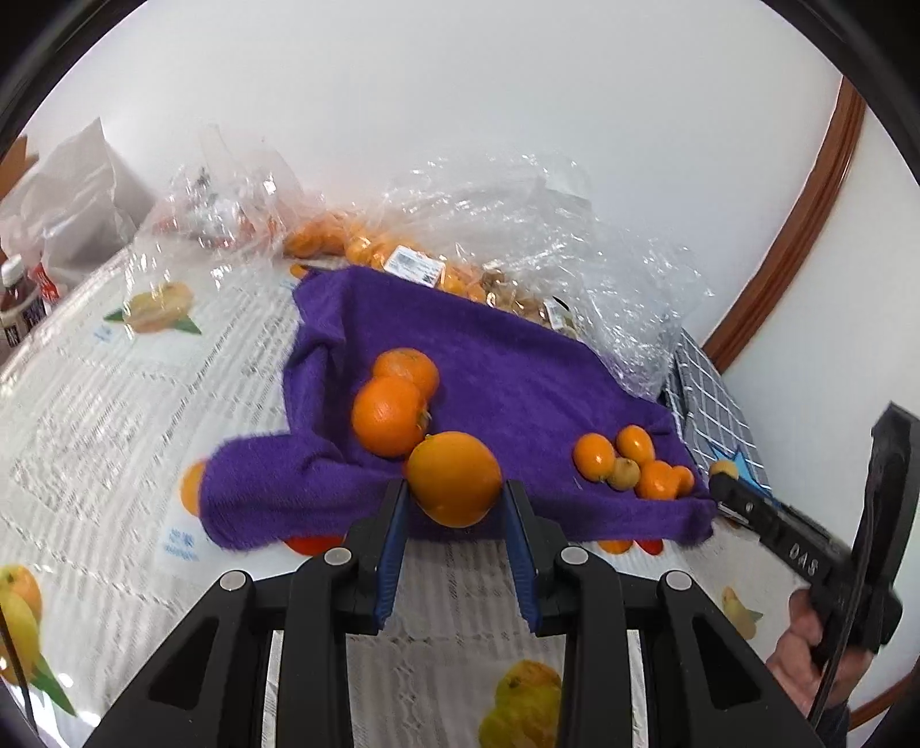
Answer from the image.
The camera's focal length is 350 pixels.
(1) distance from the orange fruit at (452,471) to the purple cloth at (518,385)? [cm] Digits only.
Solution: 20
(2) To pick up the orange fruit at (452,471), how wide is it across? [cm] Digits only.
Solution: 3
(3) Range to the orange fruit at (452,471)? [cm] Digits only.
Solution: 11
